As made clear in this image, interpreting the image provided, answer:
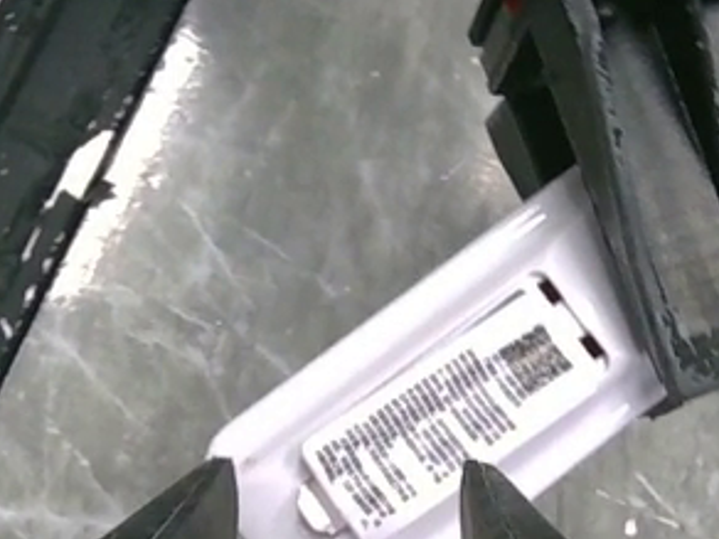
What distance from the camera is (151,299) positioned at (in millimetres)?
382

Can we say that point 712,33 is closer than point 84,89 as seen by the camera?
Yes

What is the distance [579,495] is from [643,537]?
0.034 meters

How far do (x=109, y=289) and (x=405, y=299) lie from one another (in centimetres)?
21.6

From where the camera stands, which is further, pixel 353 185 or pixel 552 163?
pixel 353 185

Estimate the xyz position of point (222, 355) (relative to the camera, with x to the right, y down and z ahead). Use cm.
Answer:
(-5.4, 3.5, 38.3)

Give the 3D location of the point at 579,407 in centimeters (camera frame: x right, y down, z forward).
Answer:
(4.3, 2.7, 18.8)

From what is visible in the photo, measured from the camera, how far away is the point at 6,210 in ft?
1.242

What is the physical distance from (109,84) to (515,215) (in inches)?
9.65

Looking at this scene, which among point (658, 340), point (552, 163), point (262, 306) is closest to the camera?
point (658, 340)

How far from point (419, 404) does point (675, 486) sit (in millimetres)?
263

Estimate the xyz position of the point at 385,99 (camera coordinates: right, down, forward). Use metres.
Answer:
(0.011, -0.070, 0.417)

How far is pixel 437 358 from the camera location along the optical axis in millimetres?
184

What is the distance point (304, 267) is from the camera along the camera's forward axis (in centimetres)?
39.6

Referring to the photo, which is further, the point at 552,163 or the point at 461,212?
the point at 461,212

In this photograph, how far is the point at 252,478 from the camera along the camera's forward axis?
0.601ft

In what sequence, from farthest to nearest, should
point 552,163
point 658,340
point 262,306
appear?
point 262,306
point 552,163
point 658,340

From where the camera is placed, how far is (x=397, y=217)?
407 millimetres

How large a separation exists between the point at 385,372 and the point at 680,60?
82 mm

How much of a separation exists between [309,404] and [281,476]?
1.5 centimetres

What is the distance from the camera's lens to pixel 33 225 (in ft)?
1.245

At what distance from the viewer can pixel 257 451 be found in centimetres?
18.4

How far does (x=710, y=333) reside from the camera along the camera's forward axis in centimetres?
18.3
